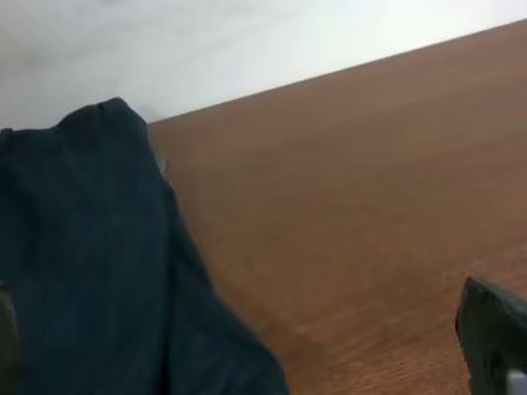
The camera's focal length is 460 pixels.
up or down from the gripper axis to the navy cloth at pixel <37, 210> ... Down
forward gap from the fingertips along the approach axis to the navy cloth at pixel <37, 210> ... 0.239 meters
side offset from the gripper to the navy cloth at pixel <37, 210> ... Left by 0.167 meters
